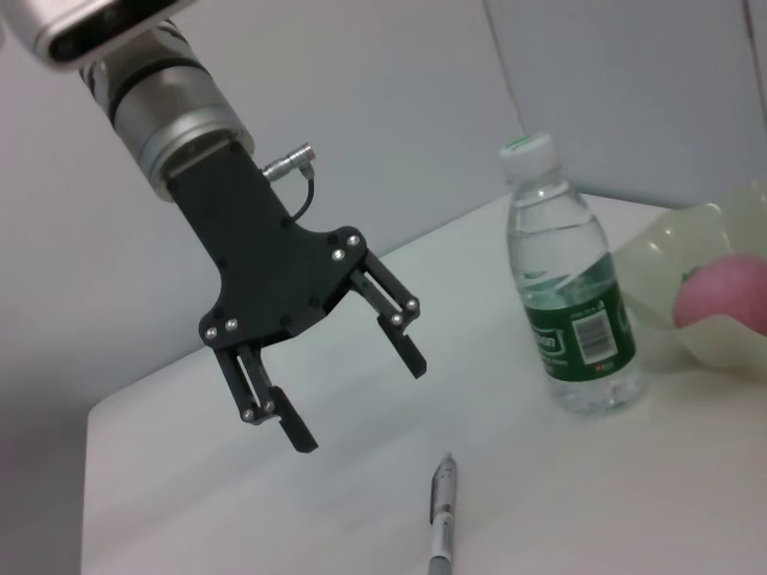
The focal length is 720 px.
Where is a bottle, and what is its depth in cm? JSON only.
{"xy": [560, 258], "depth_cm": 41.5}
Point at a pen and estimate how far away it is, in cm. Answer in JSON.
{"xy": [446, 476], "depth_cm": 45.2}
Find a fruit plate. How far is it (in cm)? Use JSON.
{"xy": [690, 238], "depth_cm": 55.2}
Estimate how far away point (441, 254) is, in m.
0.845
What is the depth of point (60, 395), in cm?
81.0
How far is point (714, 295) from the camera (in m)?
0.437
